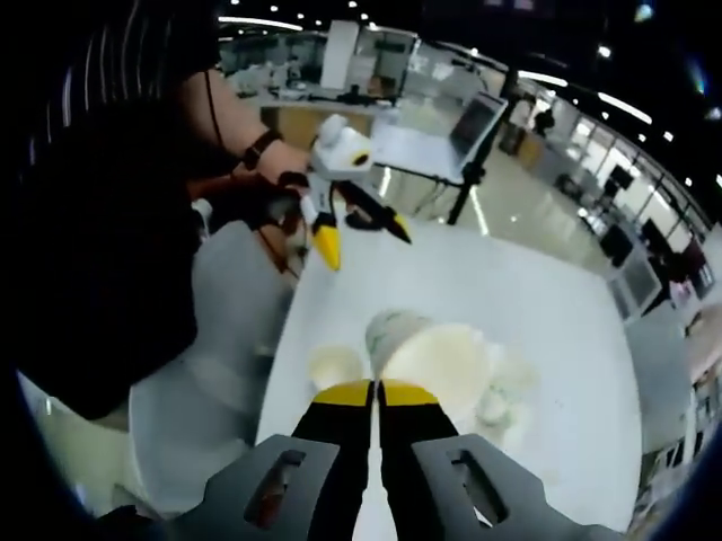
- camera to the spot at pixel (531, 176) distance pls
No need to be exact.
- Close to 389 centimeters.
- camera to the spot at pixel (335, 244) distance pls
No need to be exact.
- Close to 26 centimeters.
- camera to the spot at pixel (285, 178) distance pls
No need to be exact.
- Close to 30 centimeters.
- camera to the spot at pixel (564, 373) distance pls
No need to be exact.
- Close to 41 centimeters.
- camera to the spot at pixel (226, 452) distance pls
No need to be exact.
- Close to 25 centimeters.
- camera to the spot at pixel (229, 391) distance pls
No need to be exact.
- Close to 30 centimeters.
